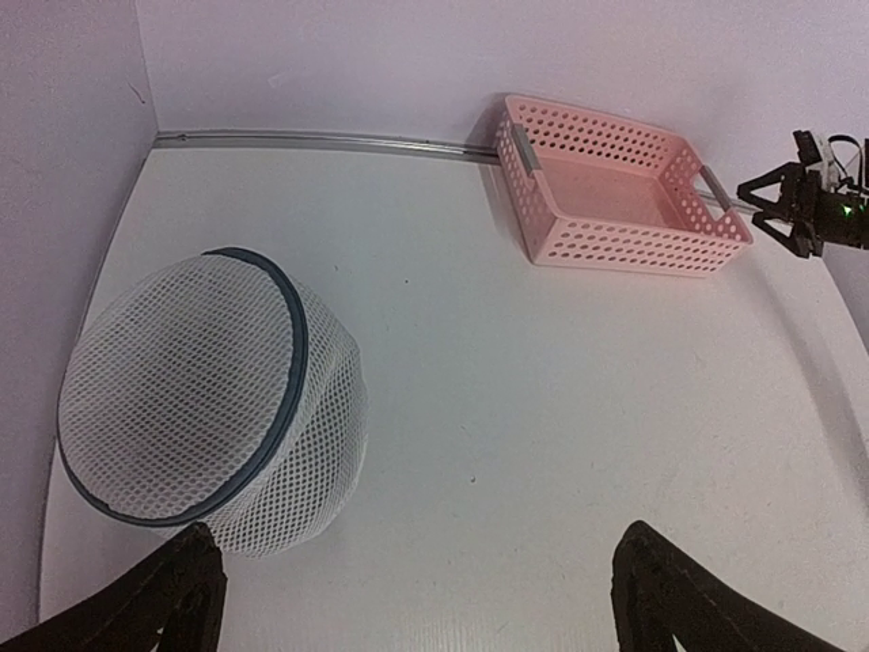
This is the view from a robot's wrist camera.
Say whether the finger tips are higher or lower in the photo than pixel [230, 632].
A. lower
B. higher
B.
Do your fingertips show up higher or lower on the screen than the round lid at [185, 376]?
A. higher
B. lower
B.
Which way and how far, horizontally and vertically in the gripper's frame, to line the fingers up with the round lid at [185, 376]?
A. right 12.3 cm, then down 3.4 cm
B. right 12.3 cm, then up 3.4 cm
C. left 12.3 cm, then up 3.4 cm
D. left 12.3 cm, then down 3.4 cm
D.
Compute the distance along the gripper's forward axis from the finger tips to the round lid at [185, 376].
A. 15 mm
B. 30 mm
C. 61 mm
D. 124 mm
D.
